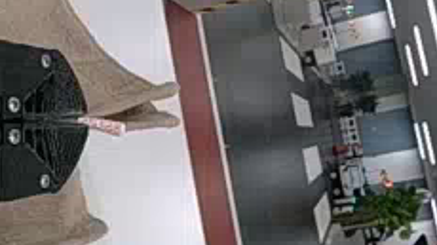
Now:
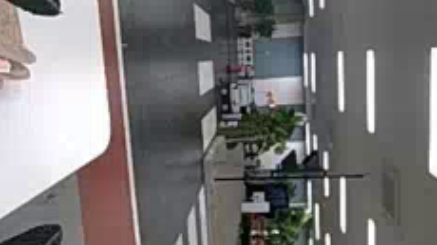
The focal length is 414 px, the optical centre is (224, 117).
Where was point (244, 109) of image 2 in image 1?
[357, 191]
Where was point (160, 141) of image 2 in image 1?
[272, 238]
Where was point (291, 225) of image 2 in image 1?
out of view
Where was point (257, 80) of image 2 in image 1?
[367, 158]
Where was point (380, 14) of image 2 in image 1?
out of view
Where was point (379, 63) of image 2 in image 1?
out of view
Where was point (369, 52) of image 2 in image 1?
out of view
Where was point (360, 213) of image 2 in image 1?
out of view
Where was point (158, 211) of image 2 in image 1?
out of view
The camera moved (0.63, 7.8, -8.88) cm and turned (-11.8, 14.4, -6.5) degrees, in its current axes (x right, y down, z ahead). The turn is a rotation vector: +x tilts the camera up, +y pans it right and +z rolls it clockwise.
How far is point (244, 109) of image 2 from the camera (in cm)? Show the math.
In image 1: (357, 191)
Lens distortion: small
Without the rotation = (357, 191) rotated by (11.8, -14.4, 6.5) degrees = (243, 111)
Shift in y = 111 - 109 = 2 px, too small to triangulate
Depth ≈ 1006.5 cm
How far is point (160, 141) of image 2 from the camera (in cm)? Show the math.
In image 1: (272, 238)
Lens distortion: small
Without the rotation = (272, 238) rotated by (11.8, -14.4, 6.5) degrees = (159, 148)
Shift in y = 148 - 141 = 7 px, too small to triangulate
Depth ≈ 423.3 cm
